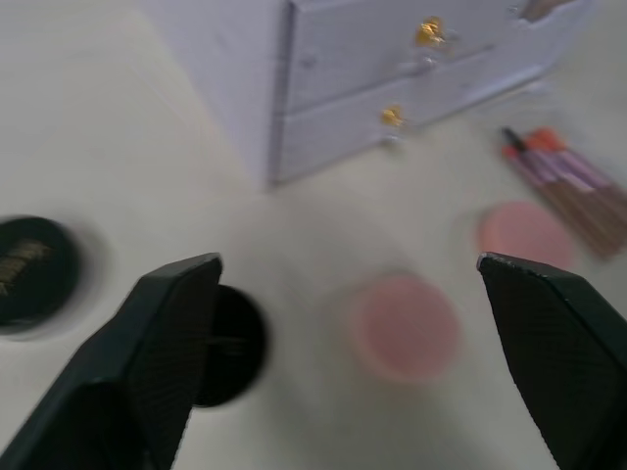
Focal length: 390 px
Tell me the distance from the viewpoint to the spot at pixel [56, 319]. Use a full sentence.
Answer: From where the picture was taken, the spot at pixel [56, 319] is about 17.0 centimeters away.
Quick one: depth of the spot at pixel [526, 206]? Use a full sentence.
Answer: In camera coordinates, the spot at pixel [526, 206] has a depth of 26.4 centimeters.
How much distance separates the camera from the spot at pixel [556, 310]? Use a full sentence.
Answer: In this image, the depth of the spot at pixel [556, 310] is roughly 6.9 centimeters.
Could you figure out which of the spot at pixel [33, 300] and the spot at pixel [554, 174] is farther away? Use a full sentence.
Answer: Ranking the spot at pixel [33, 300] and the spot at pixel [554, 174] by depth, the farther comes out as the spot at pixel [554, 174].
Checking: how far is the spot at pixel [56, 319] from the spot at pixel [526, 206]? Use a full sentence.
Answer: The segment joining the spot at pixel [56, 319] and the spot at pixel [526, 206] has a length of 28.5 centimeters.
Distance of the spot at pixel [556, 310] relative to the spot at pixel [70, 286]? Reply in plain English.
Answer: Straight-line distance, the spot at pixel [70, 286] to the spot at pixel [556, 310]: 18.5 centimeters.
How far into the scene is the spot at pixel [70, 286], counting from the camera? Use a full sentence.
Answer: In this image, the depth of the spot at pixel [70, 286] is roughly 17.2 centimeters.
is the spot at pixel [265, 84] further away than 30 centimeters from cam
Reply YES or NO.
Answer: NO
